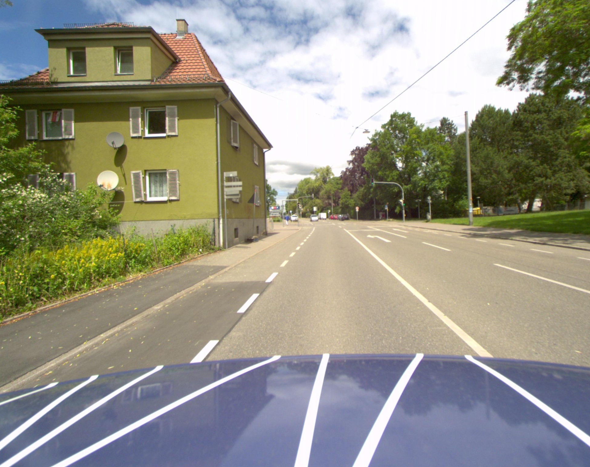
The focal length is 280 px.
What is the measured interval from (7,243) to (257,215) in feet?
42.8

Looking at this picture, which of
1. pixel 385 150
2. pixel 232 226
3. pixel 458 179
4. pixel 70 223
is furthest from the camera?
pixel 385 150

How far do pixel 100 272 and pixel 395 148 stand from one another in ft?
149

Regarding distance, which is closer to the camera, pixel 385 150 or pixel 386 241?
pixel 386 241

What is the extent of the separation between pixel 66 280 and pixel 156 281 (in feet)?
6.08

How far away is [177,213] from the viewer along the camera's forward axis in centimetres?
1243

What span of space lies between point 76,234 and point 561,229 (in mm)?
22176

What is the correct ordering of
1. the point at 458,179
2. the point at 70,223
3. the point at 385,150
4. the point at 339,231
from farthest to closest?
the point at 385,150 → the point at 458,179 → the point at 339,231 → the point at 70,223

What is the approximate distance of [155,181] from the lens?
12.8 meters

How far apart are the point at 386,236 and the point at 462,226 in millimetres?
10229

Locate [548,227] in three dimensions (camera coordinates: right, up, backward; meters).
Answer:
(15.91, 0.31, -15.63)

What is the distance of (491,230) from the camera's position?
1814cm

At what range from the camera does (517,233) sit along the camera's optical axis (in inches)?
610

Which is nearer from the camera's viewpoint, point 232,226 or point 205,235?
point 205,235

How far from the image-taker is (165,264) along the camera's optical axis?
29.5ft

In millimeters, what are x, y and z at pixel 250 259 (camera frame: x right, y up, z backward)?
(-1645, -970, -11058)

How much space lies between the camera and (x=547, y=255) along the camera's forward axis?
9.05 m

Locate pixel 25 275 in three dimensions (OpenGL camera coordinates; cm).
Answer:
(-459, -69, -543)

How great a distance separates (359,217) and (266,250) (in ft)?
183

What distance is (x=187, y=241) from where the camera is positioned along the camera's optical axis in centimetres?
1052

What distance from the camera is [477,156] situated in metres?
35.2

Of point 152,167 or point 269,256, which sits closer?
point 269,256

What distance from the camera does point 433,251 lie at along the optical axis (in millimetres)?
10676
